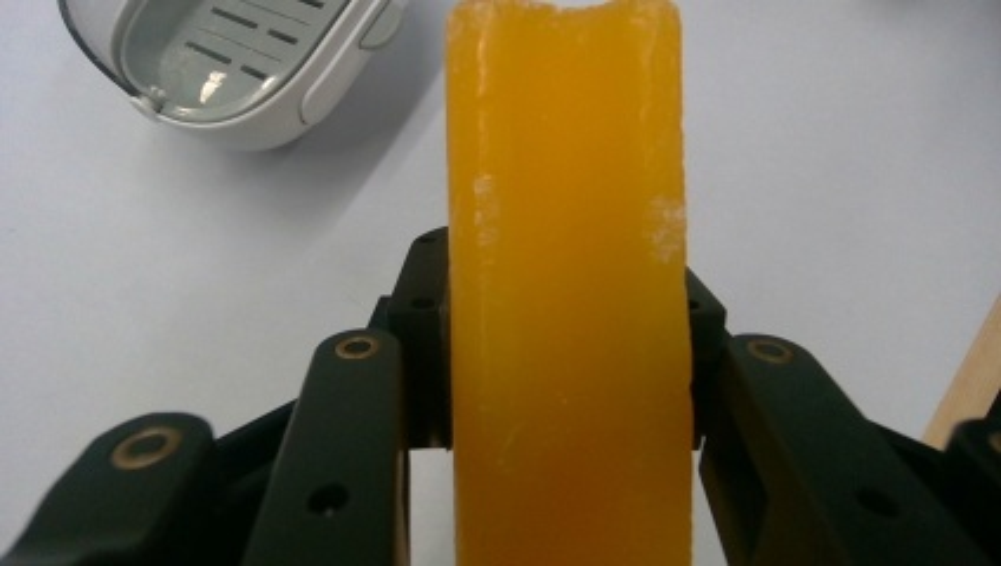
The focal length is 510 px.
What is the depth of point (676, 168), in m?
0.075
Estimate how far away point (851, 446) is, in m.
0.058
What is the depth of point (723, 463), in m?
0.076
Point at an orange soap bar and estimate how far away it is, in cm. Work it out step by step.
Pixel: (572, 350)
Edges: (452, 285), (684, 280)
Apparent span = √((684 − 452)² + (285 − 280)²) = 232 px
Real span ≈ 3.4 cm
Depth = focal length × real span / apparent span = 510 × 3.4 / 232 = 7.5 cm
